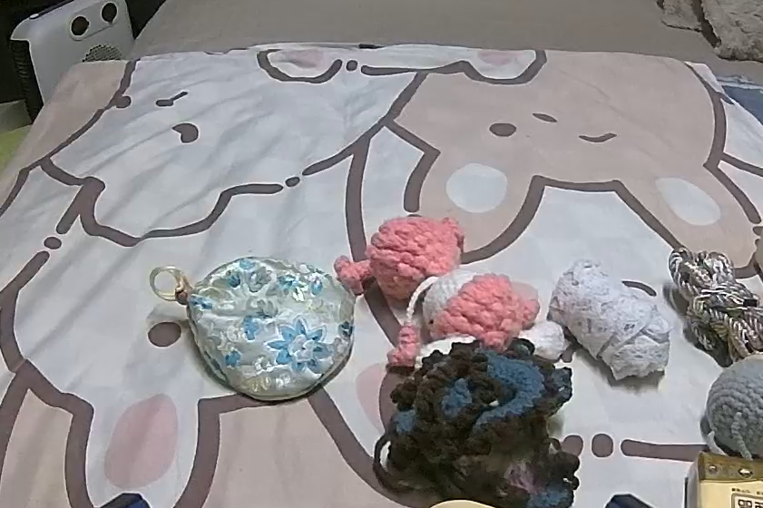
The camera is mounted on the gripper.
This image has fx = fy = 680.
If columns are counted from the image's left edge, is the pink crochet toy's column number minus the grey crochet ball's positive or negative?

Negative

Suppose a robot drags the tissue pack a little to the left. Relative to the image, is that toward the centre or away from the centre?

Toward the centre

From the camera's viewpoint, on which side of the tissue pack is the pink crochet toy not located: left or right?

Right

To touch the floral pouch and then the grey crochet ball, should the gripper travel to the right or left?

Right

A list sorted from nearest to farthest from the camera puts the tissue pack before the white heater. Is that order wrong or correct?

Correct

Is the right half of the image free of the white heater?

Yes

